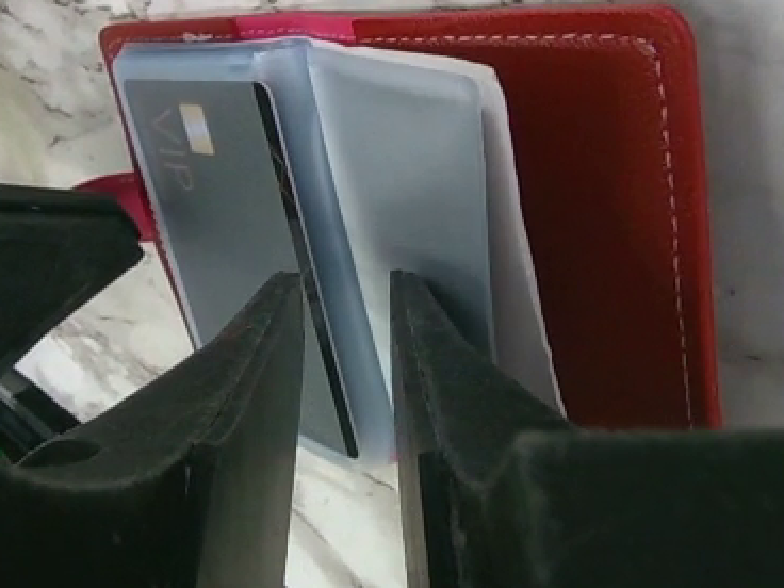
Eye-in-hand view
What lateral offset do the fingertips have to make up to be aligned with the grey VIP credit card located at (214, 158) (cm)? 2.7 centimeters left.
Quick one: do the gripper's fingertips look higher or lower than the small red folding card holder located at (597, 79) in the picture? Lower.
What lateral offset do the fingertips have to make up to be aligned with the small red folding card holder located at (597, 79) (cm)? 3.7 centimeters right.
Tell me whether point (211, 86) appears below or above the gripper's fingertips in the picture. Above.
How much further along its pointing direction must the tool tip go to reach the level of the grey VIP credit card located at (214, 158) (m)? 0.034 meters.
